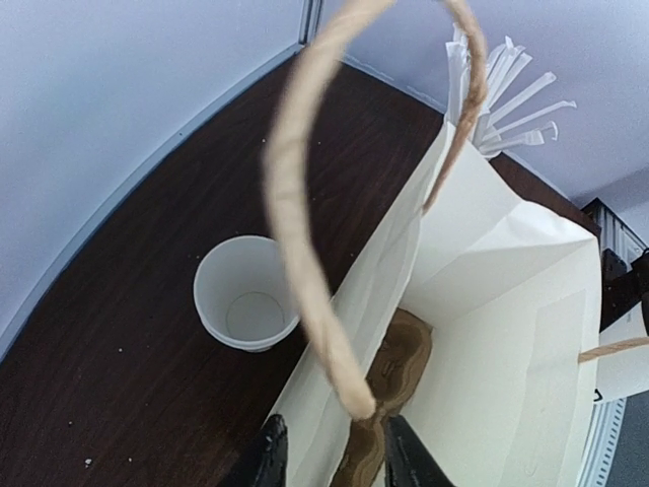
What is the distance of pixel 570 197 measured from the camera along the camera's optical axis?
0.604 meters

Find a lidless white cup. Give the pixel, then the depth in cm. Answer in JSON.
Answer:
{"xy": [245, 305], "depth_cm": 35.5}

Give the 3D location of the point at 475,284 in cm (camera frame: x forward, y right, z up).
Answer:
(27.5, 12.2, -2.6)

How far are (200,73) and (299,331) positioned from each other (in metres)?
0.395

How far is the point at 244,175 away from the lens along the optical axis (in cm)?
44.5

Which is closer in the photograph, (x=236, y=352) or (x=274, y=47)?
(x=236, y=352)

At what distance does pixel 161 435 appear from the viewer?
0.295 m

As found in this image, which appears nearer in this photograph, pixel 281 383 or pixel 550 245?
pixel 550 245

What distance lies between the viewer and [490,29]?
17.63 inches

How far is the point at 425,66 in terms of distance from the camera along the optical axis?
0.570 metres

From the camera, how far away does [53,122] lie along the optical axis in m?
0.259

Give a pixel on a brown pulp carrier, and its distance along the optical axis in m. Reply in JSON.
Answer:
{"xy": [406, 355], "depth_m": 0.347}

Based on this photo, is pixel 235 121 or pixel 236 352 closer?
pixel 236 352

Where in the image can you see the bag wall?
(374, 317)

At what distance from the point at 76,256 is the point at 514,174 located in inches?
27.68

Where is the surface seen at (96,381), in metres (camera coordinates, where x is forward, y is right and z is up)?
(0.301, -0.265, -0.143)

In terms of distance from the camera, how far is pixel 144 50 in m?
0.318

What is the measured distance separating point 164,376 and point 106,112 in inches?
12.43

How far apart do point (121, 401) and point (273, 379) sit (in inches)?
6.90

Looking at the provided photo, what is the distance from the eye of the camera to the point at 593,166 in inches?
20.51
